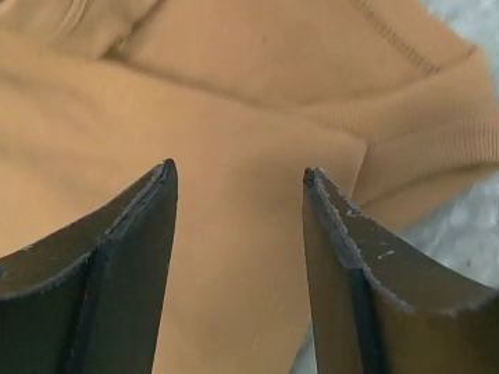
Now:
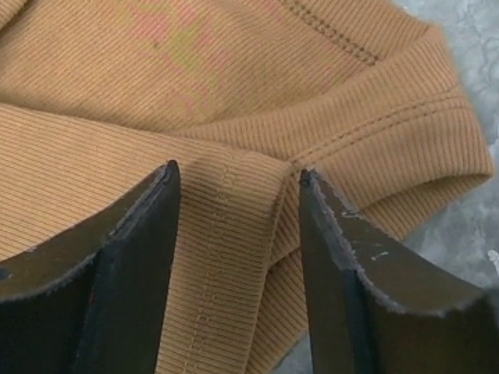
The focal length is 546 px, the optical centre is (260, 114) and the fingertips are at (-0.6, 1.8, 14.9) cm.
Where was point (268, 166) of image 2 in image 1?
[351, 143]
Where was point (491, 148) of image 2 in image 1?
out of view
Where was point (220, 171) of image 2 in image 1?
[317, 143]
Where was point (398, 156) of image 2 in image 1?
[445, 145]
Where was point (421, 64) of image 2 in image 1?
[466, 77]
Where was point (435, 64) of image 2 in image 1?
[476, 79]
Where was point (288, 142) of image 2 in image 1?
[364, 126]
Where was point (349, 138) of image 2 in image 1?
[410, 128]
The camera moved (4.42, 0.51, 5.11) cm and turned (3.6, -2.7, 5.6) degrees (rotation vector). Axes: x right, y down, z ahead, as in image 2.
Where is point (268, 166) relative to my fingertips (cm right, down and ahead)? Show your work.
In image 1: (351, 143)
Lens distortion: small
With the camera's turn undone = (351, 143) rotated by (-3.6, 2.7, -5.6) degrees = (382, 168)
Disparity in x = 382 - 268 = 114 px
Pixels from centre = 382 - 260 = 122 px
Depth = (focal length × move right - pixels from centre × move ahead) / disparity = (546 × 4.42 - 122 × 5.11) / 114 = (2413.32 - 623.42) / 114 = 1789.9 / 114 = 15.7 cm
Right of the camera = (x - centre x) × depth / focal length = (268 - 260) × 15.7 / 546 = 0.2 cm
Down from the camera = (y - centre y) × depth / focal length = (166 - 114) × 15.7 / 546 = 1.5 cm
From the fingertips = (right, down, depth) - fingertips = (0.2, 1.5, 15.7) - (-0.6, 1.8, 14.9) = (0.8, -0.3, 0.8) cm
Between the fingers? maybe
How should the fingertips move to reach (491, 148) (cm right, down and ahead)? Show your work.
In image 1: out of view, so can't triangulate
Estimated depth ≈ 17.1 cm
Right of the camera = (x - centre x) × depth / focal length = (491 - 260) × 17.1 / 546 = 7.2 cm
Down from the camera = (y - centre y) × depth / focal length = (148 - 114) × 17.1 / 546 = 1.1 cm
From the fingertips = (right, down, depth) - fingertips = (7.2, 1.1, 17.1) - (-0.6, 1.8, 14.9) = (7.8, -0.7, 2.2) cm
Between the fingers? no
